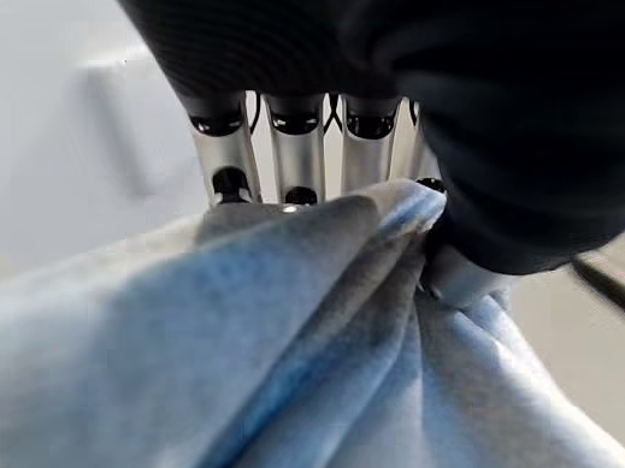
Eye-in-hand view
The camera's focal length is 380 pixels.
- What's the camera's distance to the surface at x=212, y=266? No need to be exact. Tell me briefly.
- 9 centimeters, roughly.
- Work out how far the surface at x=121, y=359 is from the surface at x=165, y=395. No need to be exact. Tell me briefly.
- Around 1 centimeter, point to point.
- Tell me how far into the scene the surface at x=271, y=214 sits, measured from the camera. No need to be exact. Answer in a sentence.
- That's 11 centimeters.
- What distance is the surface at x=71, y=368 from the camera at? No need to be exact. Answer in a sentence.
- I'd say 7 centimeters.
